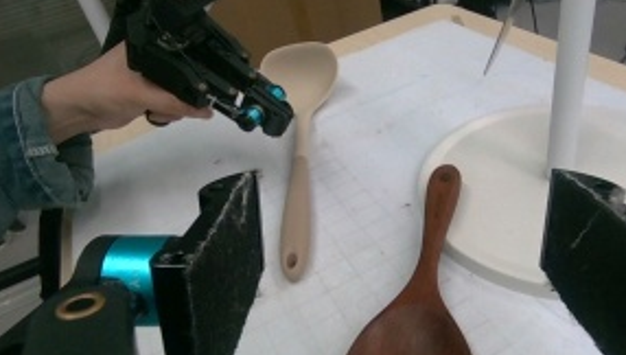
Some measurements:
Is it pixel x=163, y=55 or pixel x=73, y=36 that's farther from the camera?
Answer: pixel x=73, y=36
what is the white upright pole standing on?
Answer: The pole is standing on a round white base.
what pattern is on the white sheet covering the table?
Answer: It has a faint grid of lines.
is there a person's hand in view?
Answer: Yes, a hand is visible at the left.
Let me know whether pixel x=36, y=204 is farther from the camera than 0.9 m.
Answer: No
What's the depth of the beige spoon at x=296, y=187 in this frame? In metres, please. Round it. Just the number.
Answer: 0.39
